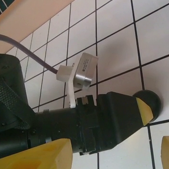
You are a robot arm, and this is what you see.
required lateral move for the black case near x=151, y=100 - right
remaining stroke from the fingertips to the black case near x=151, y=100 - 16 cm
